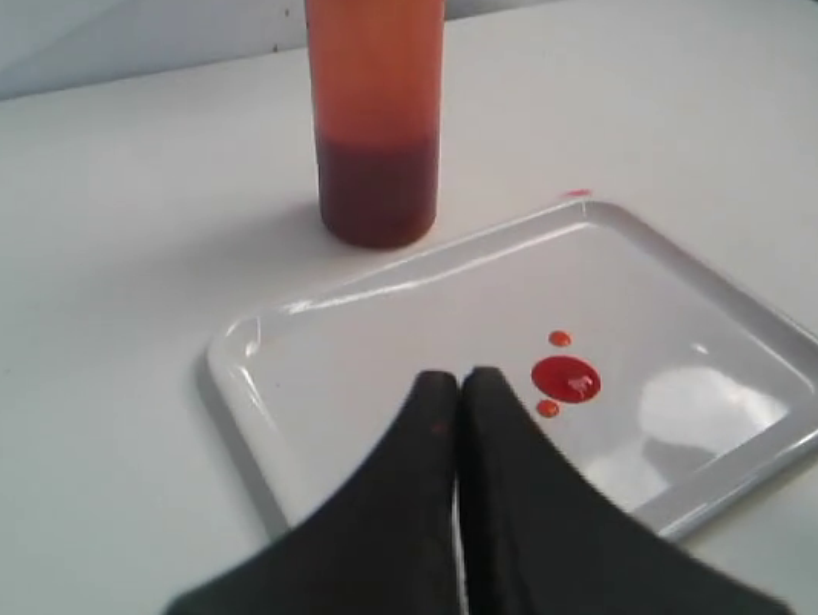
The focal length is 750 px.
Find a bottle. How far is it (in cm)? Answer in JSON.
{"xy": [376, 89], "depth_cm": 36.6}
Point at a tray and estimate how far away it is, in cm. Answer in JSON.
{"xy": [235, 379], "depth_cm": 33.6}
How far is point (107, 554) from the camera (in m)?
0.28
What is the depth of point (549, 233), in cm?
44.3
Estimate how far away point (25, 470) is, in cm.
30.2
